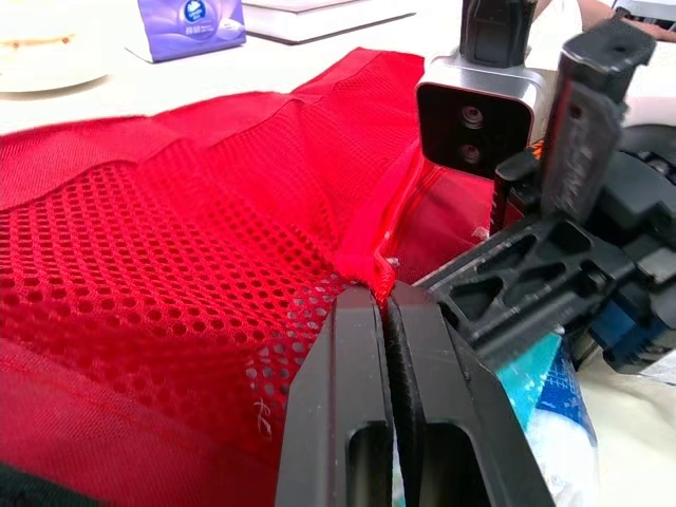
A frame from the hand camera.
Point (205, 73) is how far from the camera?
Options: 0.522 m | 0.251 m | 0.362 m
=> 0.362 m
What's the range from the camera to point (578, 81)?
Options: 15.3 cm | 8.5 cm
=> 8.5 cm
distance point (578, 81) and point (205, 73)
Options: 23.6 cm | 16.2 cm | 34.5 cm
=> 34.5 cm
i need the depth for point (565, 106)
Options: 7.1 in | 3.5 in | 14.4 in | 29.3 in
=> 3.5 in
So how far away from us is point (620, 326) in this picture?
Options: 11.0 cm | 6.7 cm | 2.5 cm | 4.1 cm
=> 11.0 cm
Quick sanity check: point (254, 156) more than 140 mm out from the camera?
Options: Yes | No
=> Yes
